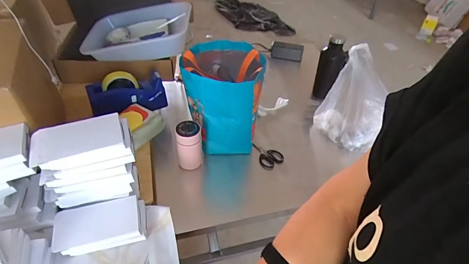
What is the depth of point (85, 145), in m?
0.534
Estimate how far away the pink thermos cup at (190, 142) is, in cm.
76.0
